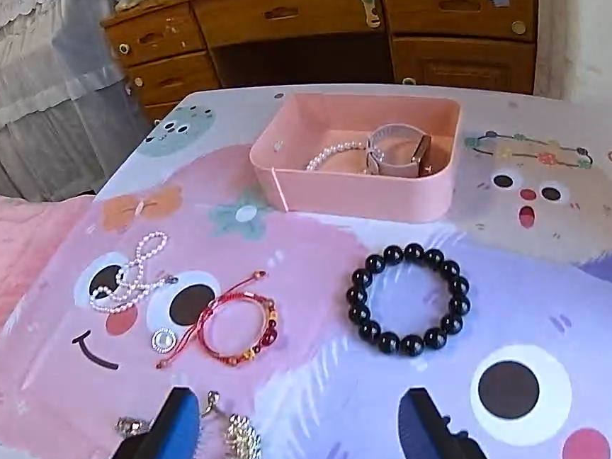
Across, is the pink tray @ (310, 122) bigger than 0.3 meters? no
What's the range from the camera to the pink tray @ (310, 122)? The pink tray @ (310, 122) is at a depth of 0.442 meters.
